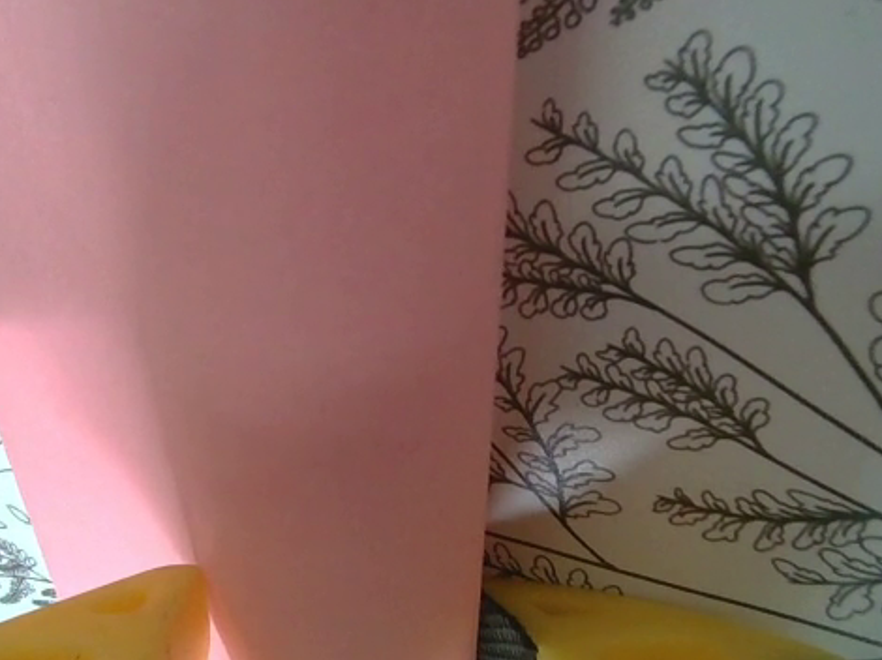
Q1. On which side, left or right, of the fingers is the paper at [203, 240]?
A1. Left

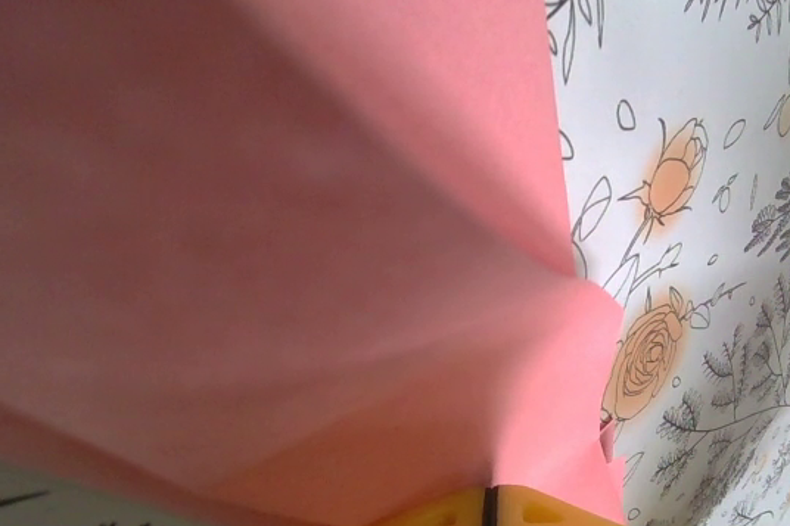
Q2. On which side, left or right, of the fingers is the folded pink paper at [264, 212]?
A2. Left

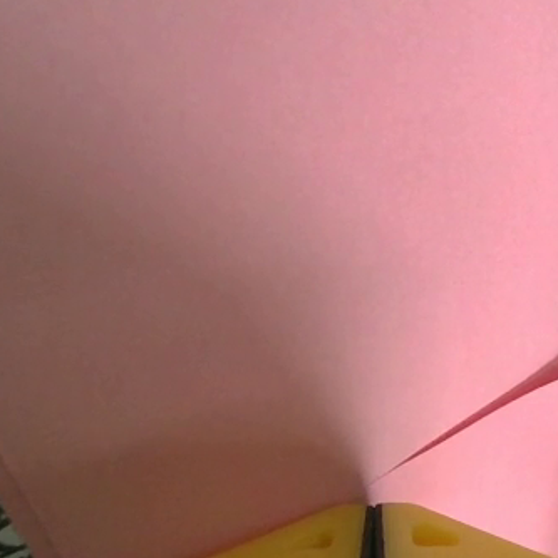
Q3. On which side, left or right, of the fingers is the sheet at [218, 176]?
A3. Left

